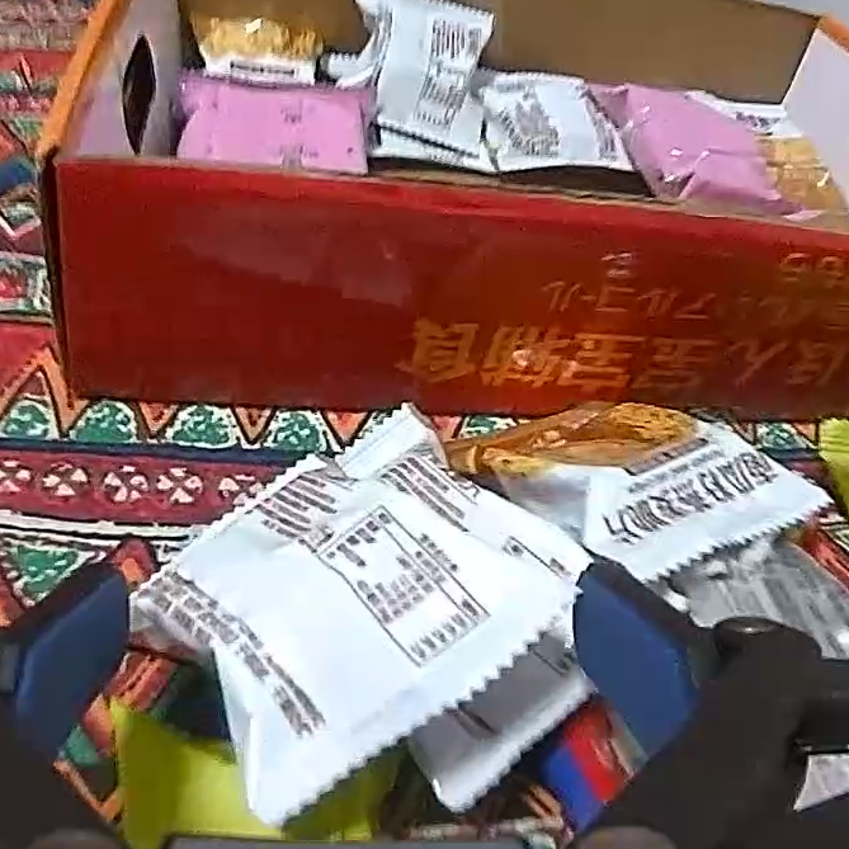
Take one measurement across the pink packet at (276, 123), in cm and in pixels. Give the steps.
Actual span ~ 6.5 cm
Opposite edges: (183, 114), (365, 132)
Apparent span = sqrt((365 - 183)**2 + (132 - 114)**2) = 183 px
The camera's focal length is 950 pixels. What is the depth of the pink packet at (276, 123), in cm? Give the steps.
Distance from the camera = focal length * actual span / apparent span = 950 * 6.5 / 183 = 33.7 cm
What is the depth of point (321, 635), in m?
0.14
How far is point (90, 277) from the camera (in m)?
0.21
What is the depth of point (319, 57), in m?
0.40
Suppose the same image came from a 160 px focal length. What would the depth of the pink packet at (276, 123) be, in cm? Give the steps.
Distance from the camera = focal length * actual span / apparent span = 160 * 6.5 / 183 = 5.7 cm
